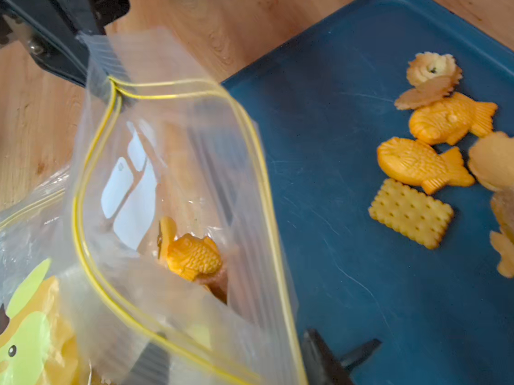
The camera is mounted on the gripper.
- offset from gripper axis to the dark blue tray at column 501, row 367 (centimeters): 15 right; 9 down
